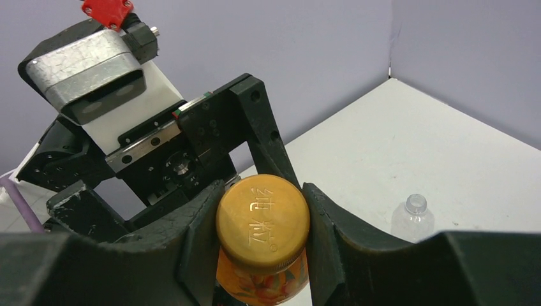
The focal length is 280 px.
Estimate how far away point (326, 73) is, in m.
0.783
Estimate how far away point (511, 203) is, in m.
0.566
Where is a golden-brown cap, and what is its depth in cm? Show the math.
Location: (261, 215)
Edges: (262, 174), (262, 273)
Span in pixels = 273 - 174 = 99 px
True span ≈ 4.0 cm
Depth = focal length * true span / span in pixels = 280 * 4.0 / 99 = 11.3 cm
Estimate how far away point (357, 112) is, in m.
0.858
